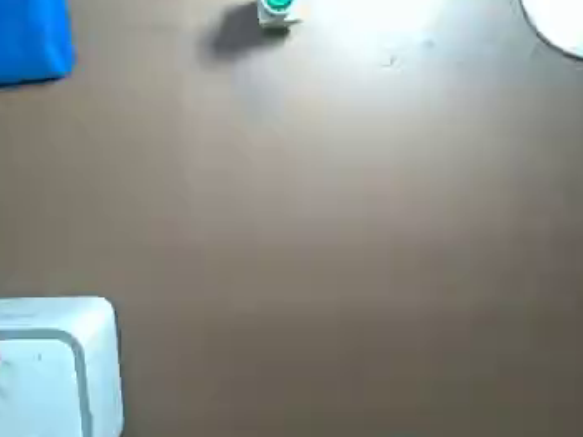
1. Which of these is closer to the viewer: the white box located at <0, 402> or point <68, 196>?
white box located at <0, 402>
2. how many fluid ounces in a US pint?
16 US fluid ounces
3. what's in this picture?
A brown surface seen from above, with a blue object at top left, a small white item with a green top at the top, a white rounded object at top right, and a white container with rounded corners at bottom left.
4. What distance is point <20, 288> from the camera at? Give it in centimetres. Just the number.
59
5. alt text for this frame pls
Overhead view of a mostly bare brown surface with a few objects cut off at the edges.
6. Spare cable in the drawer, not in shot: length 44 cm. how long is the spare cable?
The spare cable is 44 cm long.
